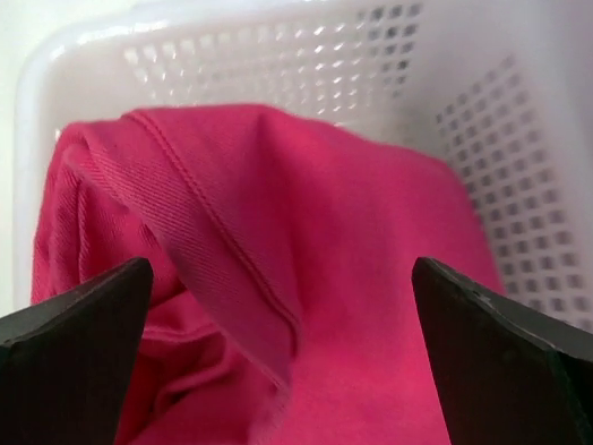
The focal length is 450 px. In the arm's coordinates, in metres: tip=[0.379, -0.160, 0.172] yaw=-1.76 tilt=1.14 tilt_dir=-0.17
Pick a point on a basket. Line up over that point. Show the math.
Basket: at (272, 11)
Spot straight below the gripper: (284, 273)
Offset right in the image ≈ -0.009 m
Offset up in the image ≈ 0.140 m
Image right, in the arm's axes = (cos(yaw), sin(yaw)) = (cos(-1.76), sin(-1.76)) = (-0.188, -0.982)
Image up, in the arm's axes = (-sin(yaw), cos(yaw)) = (0.982, -0.188)
Move = offset right × image right + offset up × image up = -0.009 × (-0.188, -0.982) + 0.140 × (0.982, -0.188) = (0.139, -0.017) m
Goal = tip + move = (0.379, -0.160) + (0.139, -0.017) = (0.518, -0.177) m
Length of the move = √(0.139² + (-0.017)²) = 0.140 m
Lined up already (within 0.02 m)? 0.140 ≥ 0.02, so no
